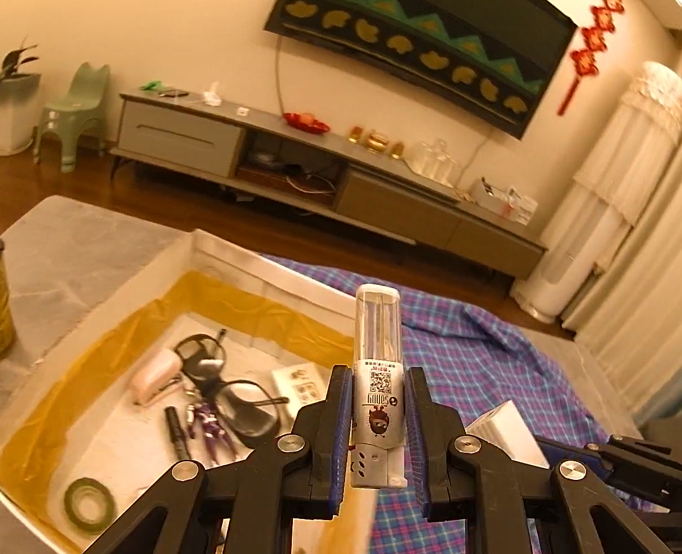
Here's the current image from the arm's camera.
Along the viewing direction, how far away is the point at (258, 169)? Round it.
Around 59 in.
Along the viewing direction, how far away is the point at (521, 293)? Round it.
Around 74 in.
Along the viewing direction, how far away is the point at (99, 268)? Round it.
Around 15 in.
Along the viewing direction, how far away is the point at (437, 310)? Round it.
Around 22 in.
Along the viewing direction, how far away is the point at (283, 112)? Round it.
Around 62 in.
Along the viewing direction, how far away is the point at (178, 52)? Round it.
Around 53 in.
